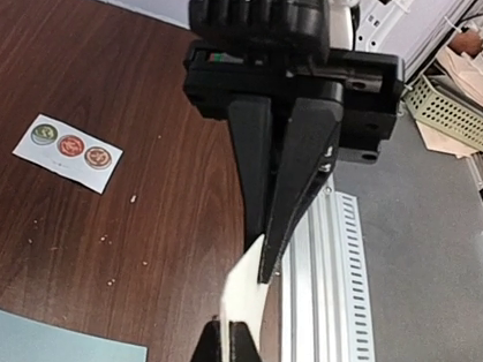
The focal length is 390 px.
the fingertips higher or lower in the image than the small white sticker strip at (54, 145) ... lower
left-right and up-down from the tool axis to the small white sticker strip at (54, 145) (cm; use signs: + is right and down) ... -19.8, 9.5
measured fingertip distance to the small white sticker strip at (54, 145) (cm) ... 38.4
